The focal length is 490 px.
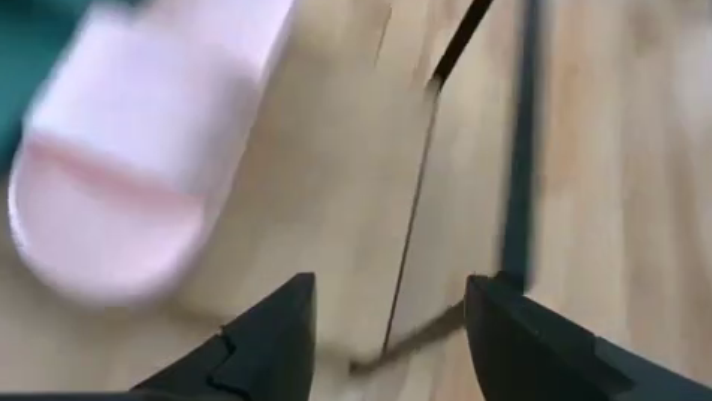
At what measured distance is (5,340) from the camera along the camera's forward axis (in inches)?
10.09

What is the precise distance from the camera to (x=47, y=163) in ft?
0.752

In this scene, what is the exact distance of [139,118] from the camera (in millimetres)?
226

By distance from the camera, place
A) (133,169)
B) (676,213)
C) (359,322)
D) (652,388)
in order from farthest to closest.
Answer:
1. (676,213)
2. (359,322)
3. (133,169)
4. (652,388)

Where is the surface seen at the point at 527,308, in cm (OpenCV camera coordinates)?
(3.0, 1.9, 8.5)

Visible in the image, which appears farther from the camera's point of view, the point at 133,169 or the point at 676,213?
the point at 676,213

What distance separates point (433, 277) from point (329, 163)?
0.106 m

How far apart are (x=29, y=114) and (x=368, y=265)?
0.186m

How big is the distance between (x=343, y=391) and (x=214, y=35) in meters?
0.231

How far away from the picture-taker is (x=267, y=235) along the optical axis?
27.3cm

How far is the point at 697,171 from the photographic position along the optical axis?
438 millimetres

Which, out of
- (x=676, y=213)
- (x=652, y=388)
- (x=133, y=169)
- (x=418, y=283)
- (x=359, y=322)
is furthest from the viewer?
(x=676, y=213)

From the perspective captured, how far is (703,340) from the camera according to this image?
0.354 meters

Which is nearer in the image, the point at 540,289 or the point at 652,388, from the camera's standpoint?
the point at 652,388

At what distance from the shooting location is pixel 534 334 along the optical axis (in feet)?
0.245

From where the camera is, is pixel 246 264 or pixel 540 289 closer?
pixel 246 264

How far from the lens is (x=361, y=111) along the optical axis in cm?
33.3

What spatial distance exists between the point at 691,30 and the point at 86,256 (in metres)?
0.629

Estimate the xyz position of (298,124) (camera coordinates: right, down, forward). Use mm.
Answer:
(-38, -49, 314)

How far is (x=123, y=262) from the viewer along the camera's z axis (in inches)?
8.69

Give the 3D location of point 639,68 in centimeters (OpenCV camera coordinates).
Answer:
(28.5, -13.3, 49.0)

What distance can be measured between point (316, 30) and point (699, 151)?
367 millimetres

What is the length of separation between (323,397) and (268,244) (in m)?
0.095
